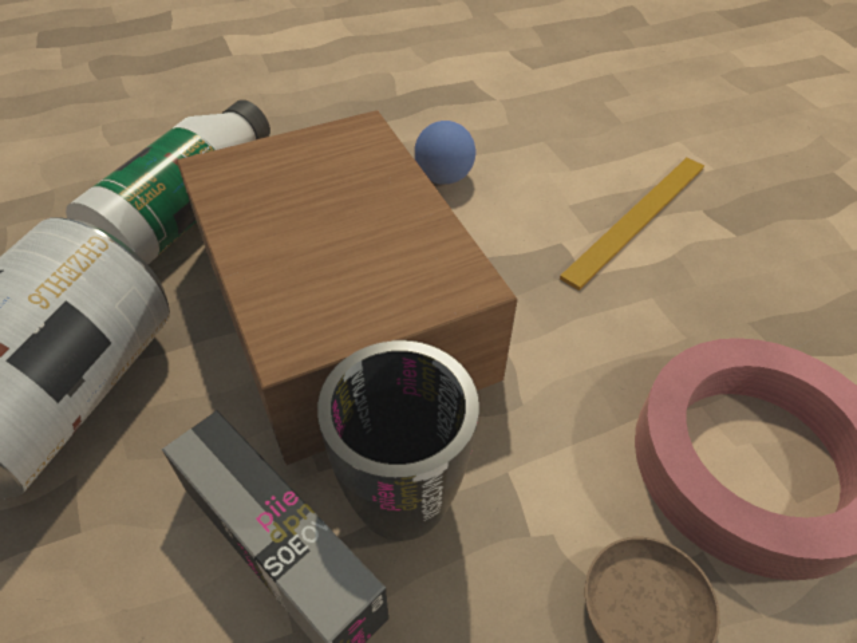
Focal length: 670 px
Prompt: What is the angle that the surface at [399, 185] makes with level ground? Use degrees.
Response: 0

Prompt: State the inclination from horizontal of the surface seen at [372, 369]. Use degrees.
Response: 89

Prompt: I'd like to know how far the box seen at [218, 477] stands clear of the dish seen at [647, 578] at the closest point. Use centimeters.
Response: 7.7

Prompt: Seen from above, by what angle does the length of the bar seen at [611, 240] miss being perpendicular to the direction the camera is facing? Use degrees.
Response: 48

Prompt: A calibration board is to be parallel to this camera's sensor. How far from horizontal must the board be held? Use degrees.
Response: 40

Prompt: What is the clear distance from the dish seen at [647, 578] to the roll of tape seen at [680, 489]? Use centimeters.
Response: 1.2

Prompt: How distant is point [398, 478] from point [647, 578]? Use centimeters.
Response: 12.5

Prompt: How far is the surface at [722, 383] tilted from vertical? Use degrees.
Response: 0

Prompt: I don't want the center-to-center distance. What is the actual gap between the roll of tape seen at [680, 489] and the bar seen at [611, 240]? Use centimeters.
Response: 7.2

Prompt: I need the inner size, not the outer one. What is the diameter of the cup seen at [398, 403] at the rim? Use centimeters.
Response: 4.9

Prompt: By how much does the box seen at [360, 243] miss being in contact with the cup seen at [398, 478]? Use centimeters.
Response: 0.8

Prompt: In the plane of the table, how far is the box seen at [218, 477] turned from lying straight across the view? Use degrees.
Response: 45

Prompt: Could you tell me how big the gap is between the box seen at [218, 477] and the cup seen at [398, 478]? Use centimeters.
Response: 1.3

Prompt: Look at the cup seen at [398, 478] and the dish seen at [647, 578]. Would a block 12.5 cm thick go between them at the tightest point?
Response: No.

